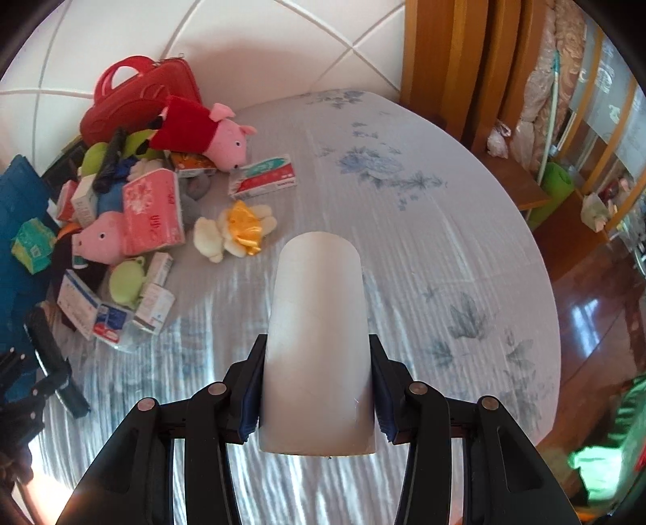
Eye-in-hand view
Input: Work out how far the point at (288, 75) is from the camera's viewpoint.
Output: 0.515 m
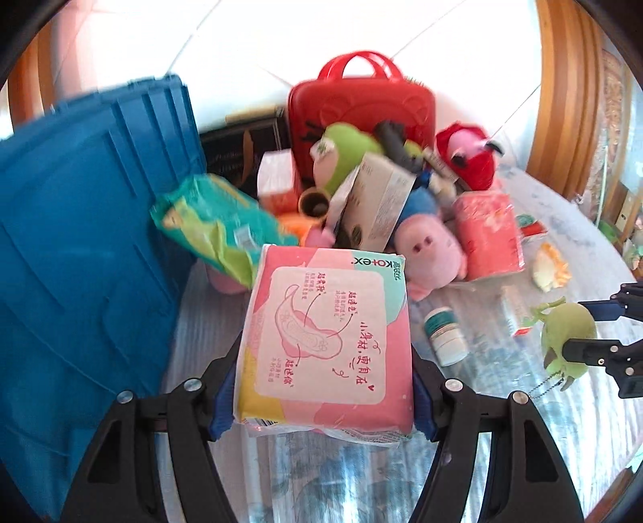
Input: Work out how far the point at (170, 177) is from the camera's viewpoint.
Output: 0.232 m
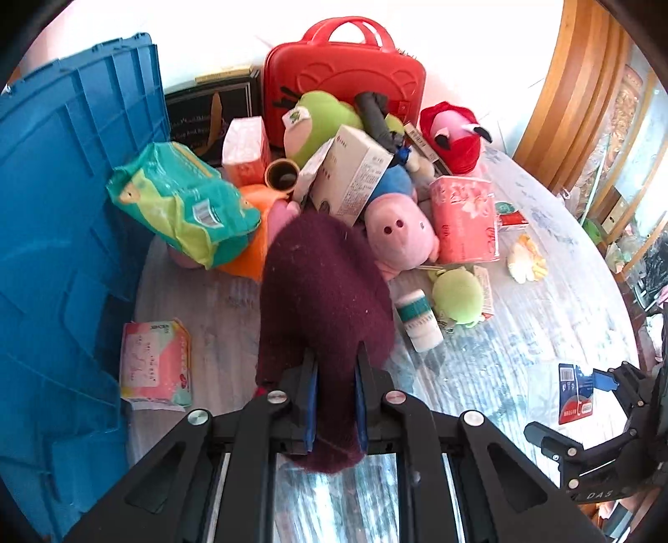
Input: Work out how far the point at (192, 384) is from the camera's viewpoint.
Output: 0.221 m
